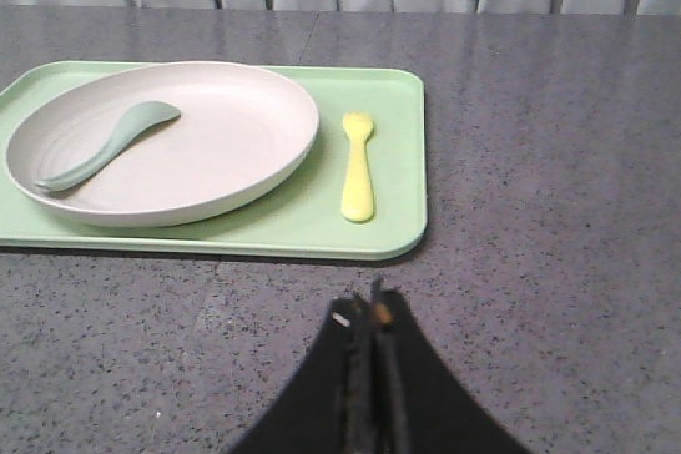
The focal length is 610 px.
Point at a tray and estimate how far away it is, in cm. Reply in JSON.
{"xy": [294, 221], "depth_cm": 41.3}
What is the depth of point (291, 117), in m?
0.512
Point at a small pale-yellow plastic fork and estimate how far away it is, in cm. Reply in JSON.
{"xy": [358, 126], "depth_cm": 50.9}
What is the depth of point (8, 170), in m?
0.413
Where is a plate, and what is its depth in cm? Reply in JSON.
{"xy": [242, 134], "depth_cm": 50.8}
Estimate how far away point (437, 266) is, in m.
0.378
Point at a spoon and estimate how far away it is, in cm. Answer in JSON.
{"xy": [142, 115], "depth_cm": 50.2}
